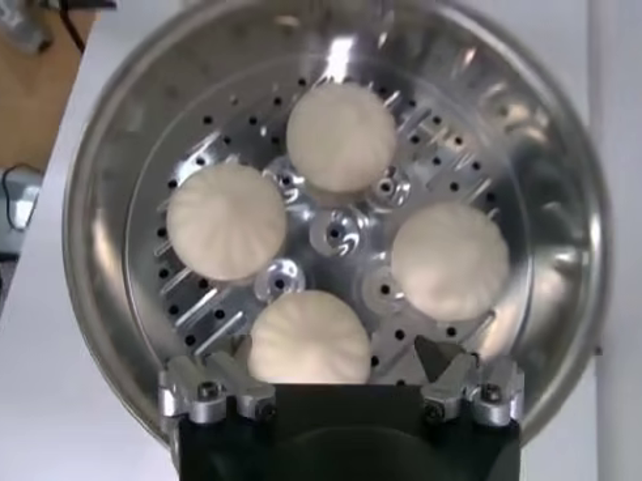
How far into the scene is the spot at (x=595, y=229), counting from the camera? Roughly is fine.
0.24 m
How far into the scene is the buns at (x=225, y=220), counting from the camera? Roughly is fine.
0.26 m
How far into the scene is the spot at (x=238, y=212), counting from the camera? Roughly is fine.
0.27 m
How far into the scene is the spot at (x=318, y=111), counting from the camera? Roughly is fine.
0.29 m
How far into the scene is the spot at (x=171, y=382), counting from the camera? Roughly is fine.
0.16 m
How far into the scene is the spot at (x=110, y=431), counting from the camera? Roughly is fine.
0.39 m
